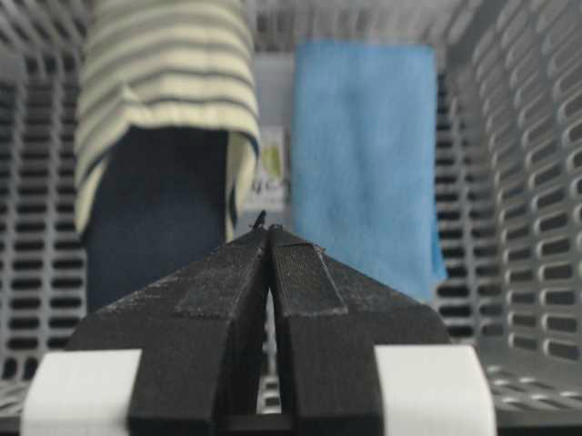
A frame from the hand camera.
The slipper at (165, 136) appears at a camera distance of 37.2 cm.
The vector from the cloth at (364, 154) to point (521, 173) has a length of 13.5 cm.
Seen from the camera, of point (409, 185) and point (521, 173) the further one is point (521, 173).
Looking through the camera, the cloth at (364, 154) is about 34.1 cm away.
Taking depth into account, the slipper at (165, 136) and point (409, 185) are 15.7 cm apart.
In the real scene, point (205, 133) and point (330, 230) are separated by 10.7 cm, point to point.
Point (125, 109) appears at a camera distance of 32.2 cm.
